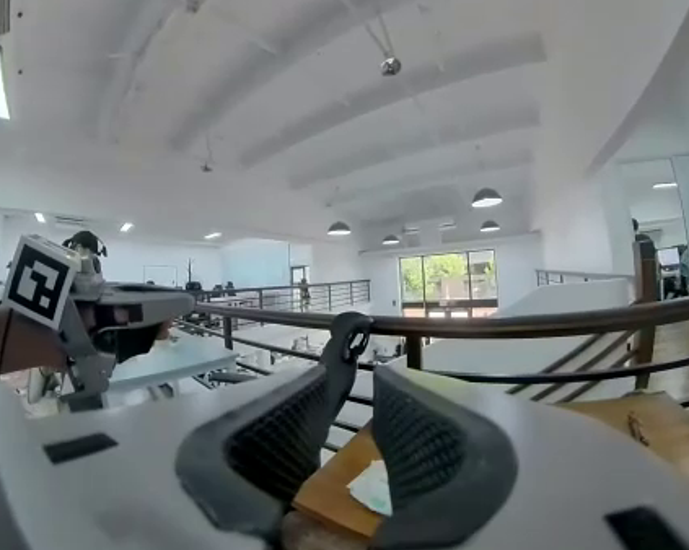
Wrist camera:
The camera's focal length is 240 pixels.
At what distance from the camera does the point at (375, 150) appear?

4.38 m

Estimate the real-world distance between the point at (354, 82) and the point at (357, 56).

0.47 m

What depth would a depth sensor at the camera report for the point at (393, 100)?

2.84 m

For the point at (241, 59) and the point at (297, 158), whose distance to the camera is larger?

the point at (297, 158)

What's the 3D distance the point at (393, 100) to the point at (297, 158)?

2.36 m

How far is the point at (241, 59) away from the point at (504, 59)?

3.16 m

